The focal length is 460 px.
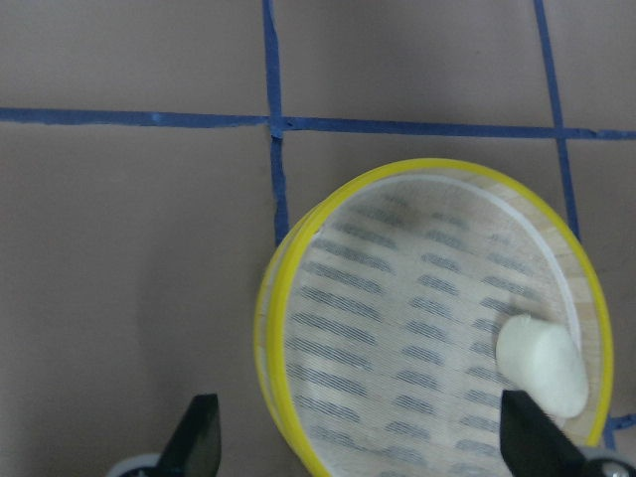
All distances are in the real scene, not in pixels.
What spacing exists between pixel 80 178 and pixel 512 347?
0.289m

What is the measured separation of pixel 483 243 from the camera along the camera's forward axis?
1.029ft

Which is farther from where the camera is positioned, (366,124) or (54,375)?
(366,124)

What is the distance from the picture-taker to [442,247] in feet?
1.024

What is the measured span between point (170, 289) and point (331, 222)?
0.358ft

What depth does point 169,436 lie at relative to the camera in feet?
0.902

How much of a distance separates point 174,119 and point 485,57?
0.254 meters

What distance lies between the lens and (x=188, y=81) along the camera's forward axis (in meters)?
0.309

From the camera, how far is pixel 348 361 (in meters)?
0.290

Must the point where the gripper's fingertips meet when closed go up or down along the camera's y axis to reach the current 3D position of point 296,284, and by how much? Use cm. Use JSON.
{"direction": "up", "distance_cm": 3.0}

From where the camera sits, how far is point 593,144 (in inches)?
15.60

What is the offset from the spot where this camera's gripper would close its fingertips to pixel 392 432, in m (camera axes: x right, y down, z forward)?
(0.032, 0.062, 0.127)

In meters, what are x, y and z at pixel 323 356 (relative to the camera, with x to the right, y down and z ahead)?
(0.002, 0.072, 0.287)

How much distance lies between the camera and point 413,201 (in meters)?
0.300

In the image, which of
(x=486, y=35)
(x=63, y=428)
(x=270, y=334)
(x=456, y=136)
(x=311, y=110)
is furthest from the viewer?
(x=486, y=35)

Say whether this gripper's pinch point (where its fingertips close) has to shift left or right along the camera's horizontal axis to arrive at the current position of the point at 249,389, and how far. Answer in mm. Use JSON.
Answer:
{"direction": "left", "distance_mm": 57}

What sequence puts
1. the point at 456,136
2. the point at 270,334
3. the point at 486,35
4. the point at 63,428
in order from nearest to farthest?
the point at 270,334
the point at 63,428
the point at 456,136
the point at 486,35

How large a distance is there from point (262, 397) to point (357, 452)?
0.067 metres

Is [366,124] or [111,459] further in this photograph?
[366,124]

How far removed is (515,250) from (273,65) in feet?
0.692

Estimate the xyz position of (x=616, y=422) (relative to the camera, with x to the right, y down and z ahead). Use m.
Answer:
(0.232, 0.143, 0.359)

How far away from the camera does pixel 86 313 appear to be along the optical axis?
0.273 m

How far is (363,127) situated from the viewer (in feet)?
1.112

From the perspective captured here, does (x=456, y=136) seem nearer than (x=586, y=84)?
Yes

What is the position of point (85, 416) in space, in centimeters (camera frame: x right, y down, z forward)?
(-13.5, 10.2, 26.5)

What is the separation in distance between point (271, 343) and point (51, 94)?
0.208 m

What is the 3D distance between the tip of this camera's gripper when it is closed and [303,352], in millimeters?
126
